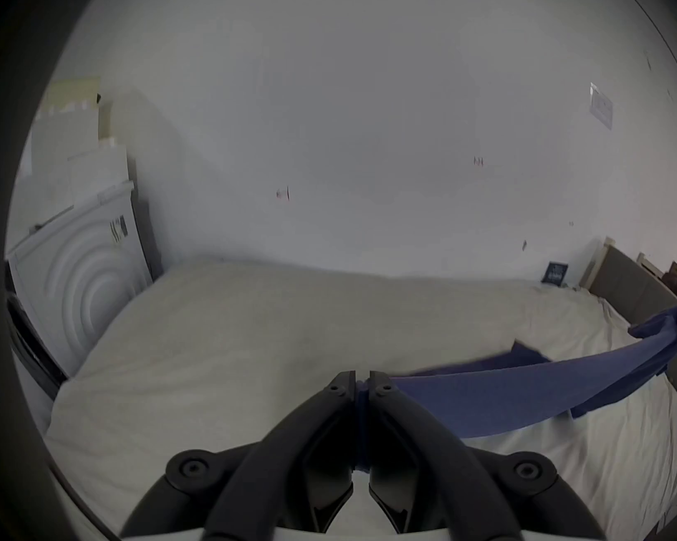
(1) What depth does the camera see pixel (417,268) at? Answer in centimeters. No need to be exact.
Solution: 86 centimeters.
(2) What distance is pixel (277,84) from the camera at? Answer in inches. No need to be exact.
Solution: 22 inches.
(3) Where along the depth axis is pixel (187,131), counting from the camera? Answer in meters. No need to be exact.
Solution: 0.64 meters.
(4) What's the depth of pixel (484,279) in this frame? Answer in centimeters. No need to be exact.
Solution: 85 centimeters.
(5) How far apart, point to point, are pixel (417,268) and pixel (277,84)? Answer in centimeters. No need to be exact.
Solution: 81 centimeters.
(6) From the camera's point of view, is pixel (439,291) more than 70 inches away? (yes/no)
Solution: No.
